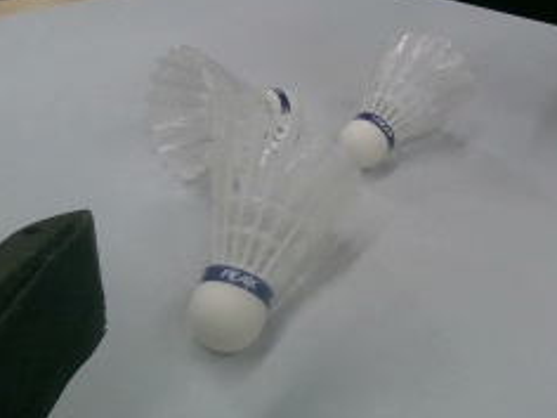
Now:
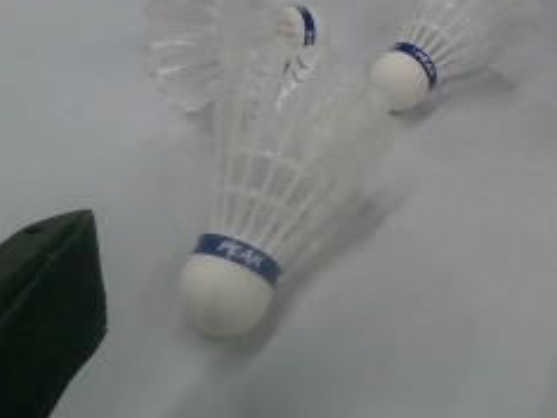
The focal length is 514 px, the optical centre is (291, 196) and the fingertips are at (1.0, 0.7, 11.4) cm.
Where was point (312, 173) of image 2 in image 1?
[294, 212]
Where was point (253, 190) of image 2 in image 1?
[247, 228]
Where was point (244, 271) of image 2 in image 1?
[243, 292]
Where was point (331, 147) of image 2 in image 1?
[308, 191]
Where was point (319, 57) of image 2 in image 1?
[293, 122]
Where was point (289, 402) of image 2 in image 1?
[286, 404]
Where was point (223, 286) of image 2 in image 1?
[225, 305]
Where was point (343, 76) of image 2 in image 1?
[313, 136]
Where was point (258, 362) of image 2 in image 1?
[258, 374]
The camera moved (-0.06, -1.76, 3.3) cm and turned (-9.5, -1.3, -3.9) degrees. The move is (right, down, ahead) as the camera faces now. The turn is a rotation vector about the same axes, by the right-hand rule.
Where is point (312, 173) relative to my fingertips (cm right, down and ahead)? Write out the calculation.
Match in image 1: (294, 212)
Lens distortion: small
With the camera's turn undone = (294, 212) rotated by (9.5, 1.3, 3.9) degrees = (308, 127)
Disparity in y = 127 - 173 = -46 px
Pixels from centre = 127 - 196 = -69 px
Depth = (focal length * move down - pixels from centre * move ahead) / disparity = (514 * (-1.76) - (-69) * 3.3) / (-46) = (-904.64 - (-227.7)) / (-46) = -676.94 / (-46) = 14.7 cm
Right of the camera = (x - centre x) * depth / focal length = (312 - 291) * 14.7 / 514 = 0.6 cm
Down from the camera = (y - centre y) * depth / focal length = (173 - 196) * 14.7 / 514 = -0.7 cm
From the fingertips = (right, down, depth) - fingertips = (0.6, -0.7, 14.7) - (1.0, 0.7, 11.4) = (-0.4, -1.4, 3.3) cm
Between the fingers? no
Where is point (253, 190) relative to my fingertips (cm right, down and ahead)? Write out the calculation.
Match in image 1: (247, 228)
Lens distortion: small
With the camera's turn undone = (247, 228) rotated by (9.5, 1.3, 3.9) degrees = (259, 140)
Disparity in y = 140 - 190 = -50 px
Pixels from centre = 140 - 196 = -56 px
Depth = (focal length * move down - pixels from centre * move ahead) / disparity = (514 * (-1.76) - (-56) * 3.3) / (-50) = (-904.64 - (-184.8)) / (-50) = -719.84 / (-50) = 14.4 cm
Right of the camera = (x - centre x) * depth / focal length = (253 - 291) * 14.4 / 514 = -1.1 cm
Down from the camera = (y - centre y) * depth / focal length = (190 - 196) * 14.4 / 514 = -0.2 cm
From the fingertips = (right, down, depth) - fingertips = (-1.1, -0.2, 14.4) - (1.0, 0.7, 11.4) = (-2.1, -0.9, 3.0) cm
Between the fingers? no
